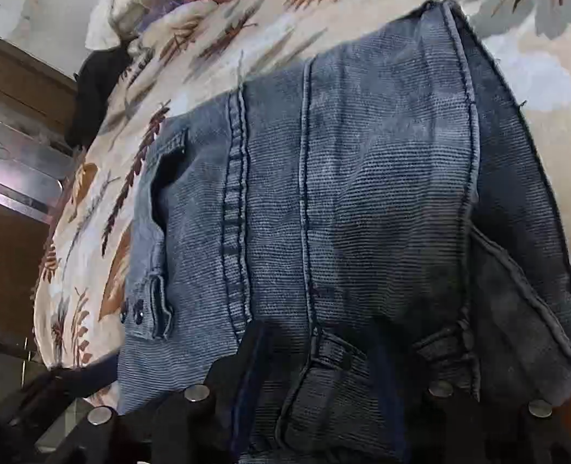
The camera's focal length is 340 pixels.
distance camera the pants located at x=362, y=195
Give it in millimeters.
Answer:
The pants located at x=362, y=195 sits about 108 mm away.
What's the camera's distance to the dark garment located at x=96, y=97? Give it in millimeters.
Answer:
Estimated at 742 mm.
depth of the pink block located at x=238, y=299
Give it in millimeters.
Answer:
No pink block in view, so I can't say.
